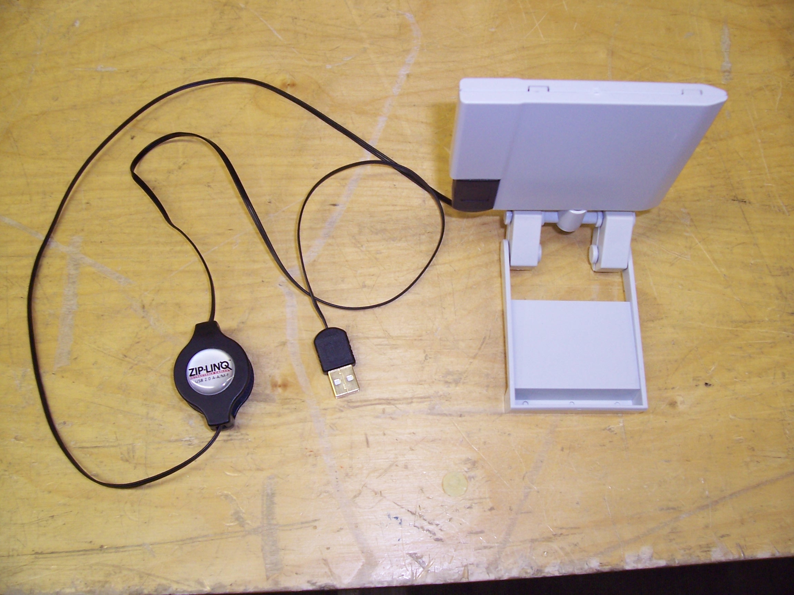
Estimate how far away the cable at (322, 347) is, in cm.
39.5
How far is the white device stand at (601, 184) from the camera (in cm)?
33.5
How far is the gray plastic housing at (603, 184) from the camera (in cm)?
33.5
